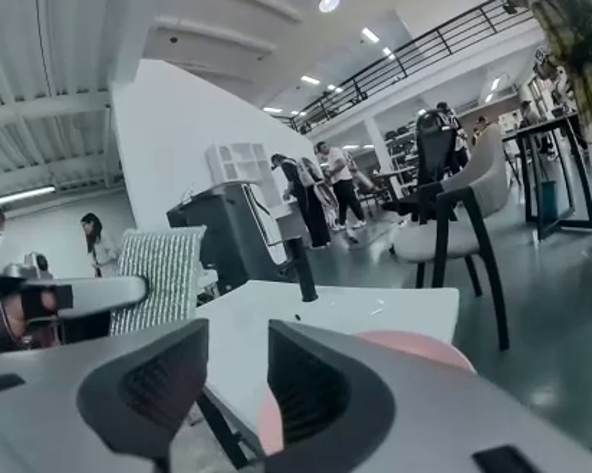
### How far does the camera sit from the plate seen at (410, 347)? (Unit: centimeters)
Estimated at 29.1 cm.

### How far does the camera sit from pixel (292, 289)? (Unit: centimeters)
Estimated at 69.6 cm.

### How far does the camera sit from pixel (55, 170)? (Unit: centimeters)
Estimated at 202.1 cm.

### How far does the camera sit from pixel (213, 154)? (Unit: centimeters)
Estimated at 264.7 cm.

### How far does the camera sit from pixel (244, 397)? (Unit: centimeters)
Estimated at 30.1 cm.

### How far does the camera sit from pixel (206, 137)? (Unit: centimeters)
Estimated at 264.4 cm.

